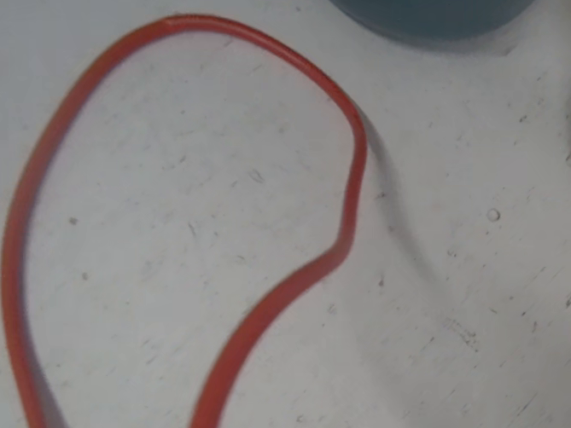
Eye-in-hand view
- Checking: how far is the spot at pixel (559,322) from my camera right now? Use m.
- 0.136 metres.
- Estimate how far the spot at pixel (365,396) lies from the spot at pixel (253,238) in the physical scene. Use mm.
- 44 millimetres.
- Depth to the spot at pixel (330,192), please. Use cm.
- 14.8 centimetres.
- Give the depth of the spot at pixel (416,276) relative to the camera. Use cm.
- 14.1 centimetres.
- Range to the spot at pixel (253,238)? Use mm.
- 143 millimetres.
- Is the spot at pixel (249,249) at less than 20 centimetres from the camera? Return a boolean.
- True
